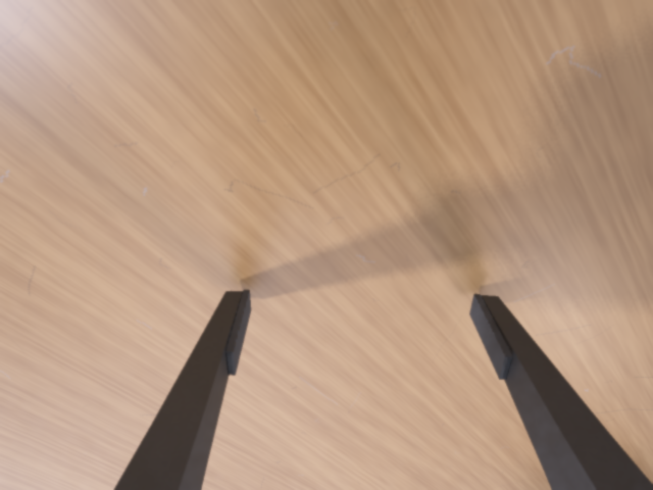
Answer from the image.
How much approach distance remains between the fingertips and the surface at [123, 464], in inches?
0.8

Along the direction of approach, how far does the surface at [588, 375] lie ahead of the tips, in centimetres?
0.8

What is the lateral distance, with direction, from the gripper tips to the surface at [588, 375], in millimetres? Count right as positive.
+70

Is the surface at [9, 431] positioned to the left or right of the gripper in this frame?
left

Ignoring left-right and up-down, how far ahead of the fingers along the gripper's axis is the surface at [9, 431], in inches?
0.6

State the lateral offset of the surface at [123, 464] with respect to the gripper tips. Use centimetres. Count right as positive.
-8.6

